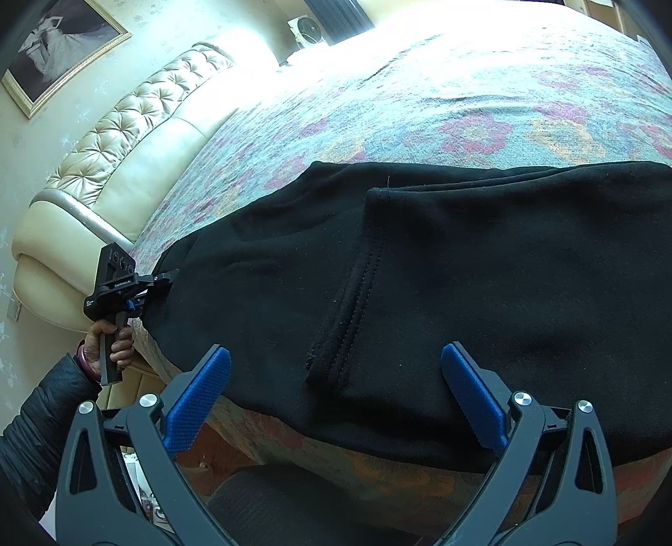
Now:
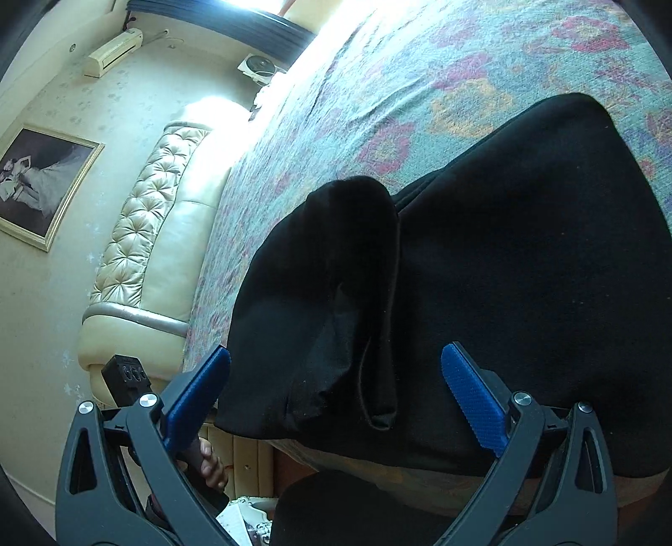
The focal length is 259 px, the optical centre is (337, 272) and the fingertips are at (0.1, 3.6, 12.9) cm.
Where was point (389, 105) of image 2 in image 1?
[482, 102]
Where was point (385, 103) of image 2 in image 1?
[477, 98]
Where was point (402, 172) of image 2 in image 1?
[496, 158]
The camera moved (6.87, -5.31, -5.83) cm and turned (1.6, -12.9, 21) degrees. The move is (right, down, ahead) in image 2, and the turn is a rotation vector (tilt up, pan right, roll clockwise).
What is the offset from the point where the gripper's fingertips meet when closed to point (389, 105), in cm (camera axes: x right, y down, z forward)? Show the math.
Same point in image 1: (482, 102)
Lens distortion: too large to triangulate
Estimated depth ≈ 23.9 cm
Right of the camera ≈ 5.8 cm
Down from the camera ≈ -18.4 cm
From the fingertips = (right, down, depth) - fingertips = (5.8, -18.4, 23.9) - (0.1, 3.6, 12.9) = (5.7, -22.0, 11.0) cm
Would closing now pinch that exact spot? no
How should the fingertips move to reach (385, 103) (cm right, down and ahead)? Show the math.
Same point in image 1: (477, 98)
Lens distortion: too large to triangulate
Estimated depth ≈ 24.6 cm
Right of the camera ≈ 5.5 cm
Down from the camera ≈ -19.3 cm
From the fingertips = (right, down, depth) - fingertips = (5.5, -19.3, 24.6) - (0.1, 3.6, 12.9) = (5.4, -22.9, 11.7) cm
Would closing now pinch that exact spot? no
